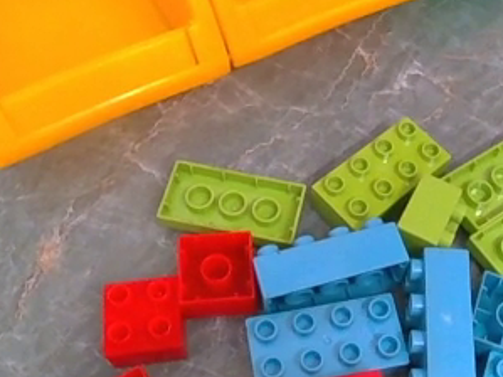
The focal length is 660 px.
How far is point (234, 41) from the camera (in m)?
0.329
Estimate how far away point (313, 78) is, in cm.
36.4
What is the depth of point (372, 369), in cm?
26.8
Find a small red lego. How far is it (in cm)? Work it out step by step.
Pixel: (217, 271)
Edge pixels: (215, 232), (220, 315)
Apparent size = sqrt((220 - 215)^2 + (315 - 232)^2) = 83 px
Real size ≈ 3.6 cm
Distance = focal length * real size / apparent size = 660 * 3.6 / 83 = 28.6 cm
